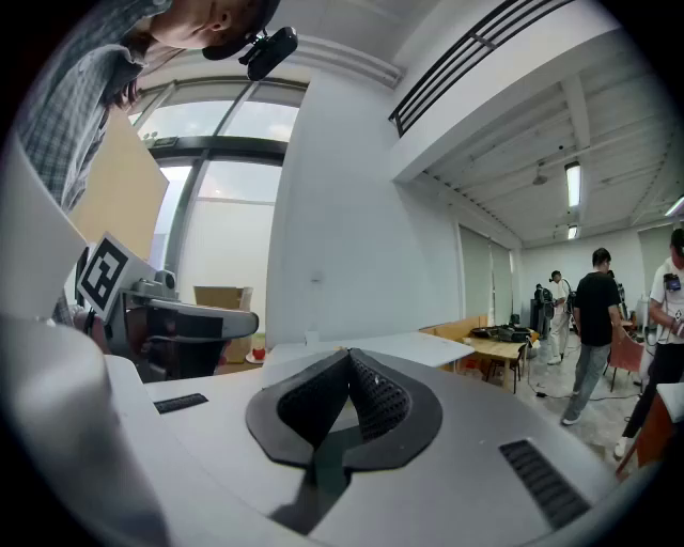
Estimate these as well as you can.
**Question:** Order the spot at pixel (437, 283) and the spot at pixel (354, 237) by distance to the camera: which is closest?
**Answer:** spot at pixel (354, 237)

**Question:** please estimate depth for the spot at pixel (433, 216)
(Unit: feet) Digits only.
**Answer:** 6.3

**Question:** Which one's nearer, the spot at pixel (289, 186) or the spot at pixel (414, 319)?
**Answer:** spot at pixel (289, 186)

**Question:** How far back from the lens is the spot at pixel (340, 170) in feet? Digits only.
**Answer:** 4.7

**Question:** Tell me the distance from the viewpoint to the spot at pixel (452, 153). (Unit: feet) Digits only.
**Answer:** 4.6

